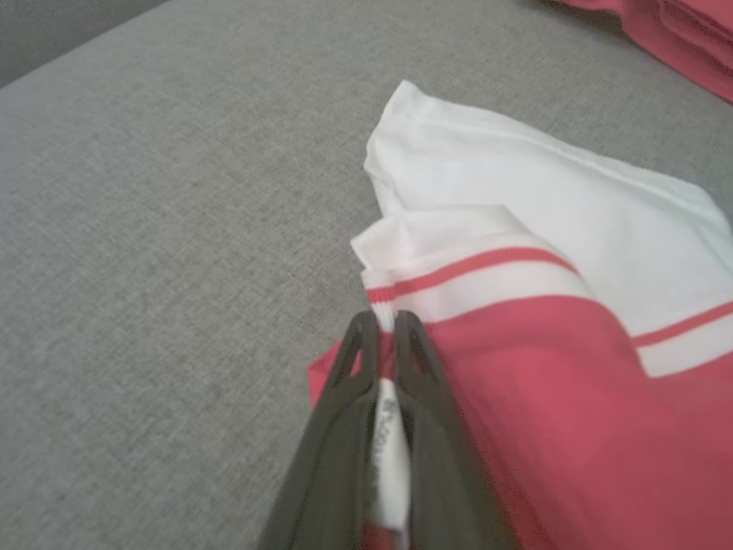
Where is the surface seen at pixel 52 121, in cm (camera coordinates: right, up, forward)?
(-12.8, 6.3, 16.9)

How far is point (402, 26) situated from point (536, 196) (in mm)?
142

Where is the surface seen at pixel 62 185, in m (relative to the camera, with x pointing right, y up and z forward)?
(-0.108, 0.032, 0.147)

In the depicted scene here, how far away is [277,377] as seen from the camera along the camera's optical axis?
0.112 meters

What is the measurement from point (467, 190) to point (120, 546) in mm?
133

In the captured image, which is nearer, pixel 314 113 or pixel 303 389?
pixel 303 389

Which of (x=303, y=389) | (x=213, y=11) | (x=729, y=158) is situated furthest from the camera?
(x=213, y=11)

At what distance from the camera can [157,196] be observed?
0.144 meters

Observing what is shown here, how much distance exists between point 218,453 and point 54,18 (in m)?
0.387

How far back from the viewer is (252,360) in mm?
114

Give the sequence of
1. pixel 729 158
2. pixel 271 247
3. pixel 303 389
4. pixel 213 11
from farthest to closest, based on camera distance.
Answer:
pixel 213 11
pixel 729 158
pixel 271 247
pixel 303 389

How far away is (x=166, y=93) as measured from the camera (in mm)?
178

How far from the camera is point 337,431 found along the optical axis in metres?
0.070

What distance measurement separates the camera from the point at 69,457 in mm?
99

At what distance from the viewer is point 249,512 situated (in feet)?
0.311

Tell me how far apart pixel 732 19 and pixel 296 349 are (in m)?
0.230

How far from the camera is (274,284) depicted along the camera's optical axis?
12.6cm

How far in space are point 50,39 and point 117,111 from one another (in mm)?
240

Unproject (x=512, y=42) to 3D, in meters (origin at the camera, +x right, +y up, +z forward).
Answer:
(0.078, 0.125, 0.215)

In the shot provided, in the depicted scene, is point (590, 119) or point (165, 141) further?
point (590, 119)

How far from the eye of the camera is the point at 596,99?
19.3cm

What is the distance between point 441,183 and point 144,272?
98 mm

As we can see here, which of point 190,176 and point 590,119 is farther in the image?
point 590,119
